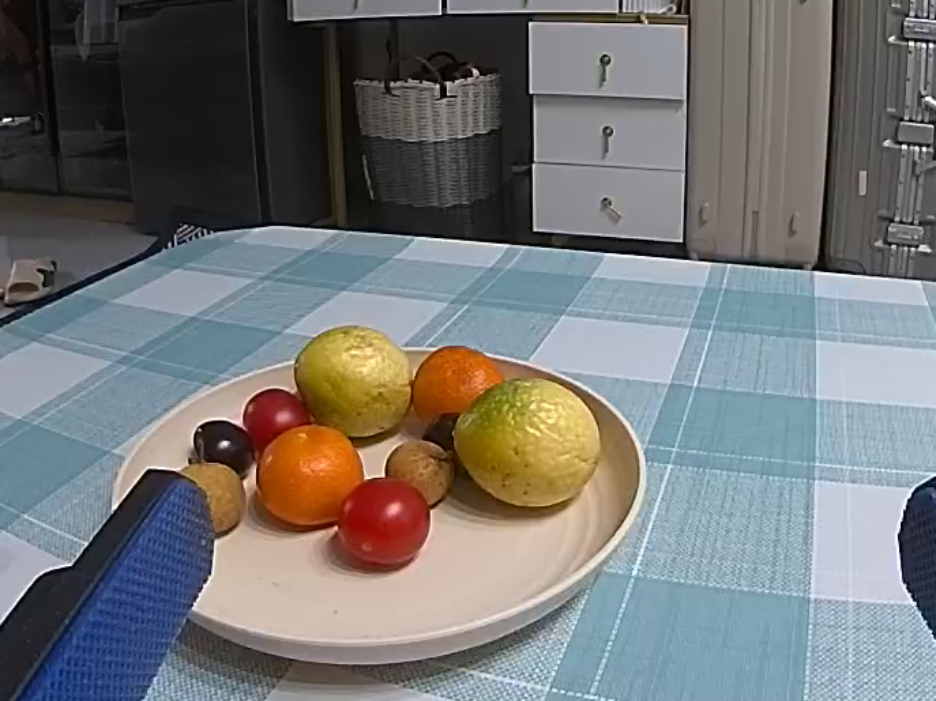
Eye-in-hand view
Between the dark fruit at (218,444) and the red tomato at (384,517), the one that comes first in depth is the red tomato.
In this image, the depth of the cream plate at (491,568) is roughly 10.8 inches.
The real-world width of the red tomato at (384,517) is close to 1.2 inches.
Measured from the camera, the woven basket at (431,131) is 74.6 inches away.
